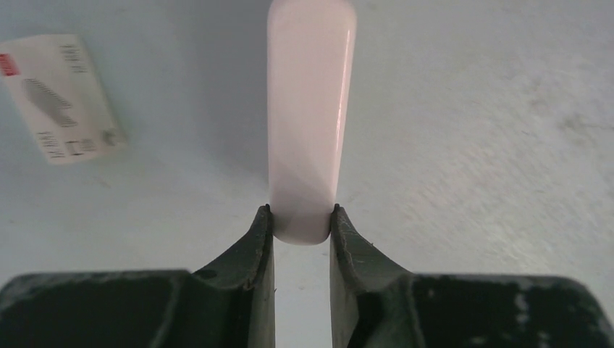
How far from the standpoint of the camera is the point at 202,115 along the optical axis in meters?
0.154

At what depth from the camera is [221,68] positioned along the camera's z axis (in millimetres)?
144

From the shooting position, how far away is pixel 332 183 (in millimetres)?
120

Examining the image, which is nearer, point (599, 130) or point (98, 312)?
point (98, 312)

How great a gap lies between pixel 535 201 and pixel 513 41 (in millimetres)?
90

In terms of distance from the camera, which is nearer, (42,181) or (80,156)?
(80,156)

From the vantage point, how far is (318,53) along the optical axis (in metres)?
0.097

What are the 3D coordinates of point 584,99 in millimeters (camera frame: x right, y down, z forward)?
(131, -36, 147)

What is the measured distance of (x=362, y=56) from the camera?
0.462 ft

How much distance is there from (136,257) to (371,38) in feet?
0.614

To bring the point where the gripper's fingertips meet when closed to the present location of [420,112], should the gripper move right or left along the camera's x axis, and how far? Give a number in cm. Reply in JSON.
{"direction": "right", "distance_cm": 5.6}

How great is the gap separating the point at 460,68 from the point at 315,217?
0.095 meters

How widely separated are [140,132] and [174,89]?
31 mm

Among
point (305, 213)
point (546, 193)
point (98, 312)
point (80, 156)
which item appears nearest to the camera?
point (98, 312)

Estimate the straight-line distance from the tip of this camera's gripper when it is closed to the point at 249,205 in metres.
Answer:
0.042

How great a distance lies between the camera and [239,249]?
87mm

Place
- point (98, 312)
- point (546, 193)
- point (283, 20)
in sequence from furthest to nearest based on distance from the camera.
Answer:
point (546, 193) → point (283, 20) → point (98, 312)

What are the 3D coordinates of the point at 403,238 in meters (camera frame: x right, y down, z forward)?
(0.057, 0.037, 0.185)

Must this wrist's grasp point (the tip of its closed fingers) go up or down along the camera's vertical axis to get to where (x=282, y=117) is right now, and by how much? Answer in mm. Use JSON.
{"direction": "up", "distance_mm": 37}

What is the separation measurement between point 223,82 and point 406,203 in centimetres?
11.6

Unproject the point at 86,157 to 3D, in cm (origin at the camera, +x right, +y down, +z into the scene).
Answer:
(-10.5, -0.8, 14.6)

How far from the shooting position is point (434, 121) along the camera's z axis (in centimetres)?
15.3

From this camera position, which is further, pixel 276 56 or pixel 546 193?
pixel 546 193

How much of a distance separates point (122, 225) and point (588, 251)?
28.1 centimetres

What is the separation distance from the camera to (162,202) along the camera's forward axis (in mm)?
177

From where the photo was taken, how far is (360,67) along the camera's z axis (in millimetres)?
143

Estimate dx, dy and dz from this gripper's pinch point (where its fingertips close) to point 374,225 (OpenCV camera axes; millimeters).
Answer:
(40, 11, 32)
